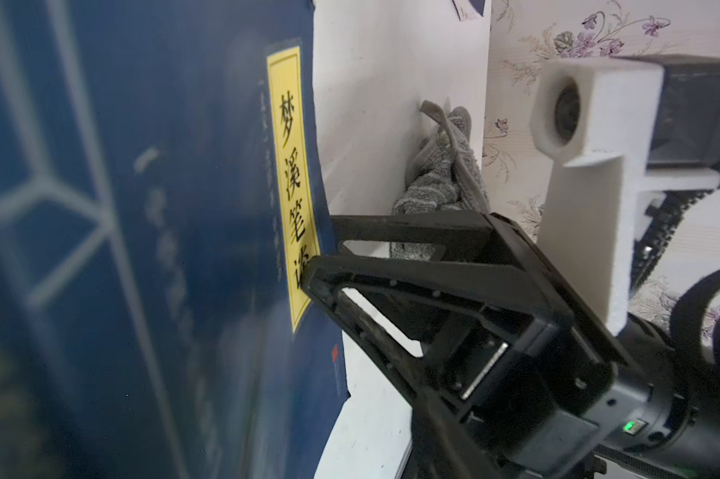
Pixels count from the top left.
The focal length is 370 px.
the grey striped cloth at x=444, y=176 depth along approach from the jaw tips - 178 millimeters
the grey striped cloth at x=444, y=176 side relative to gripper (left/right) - Right
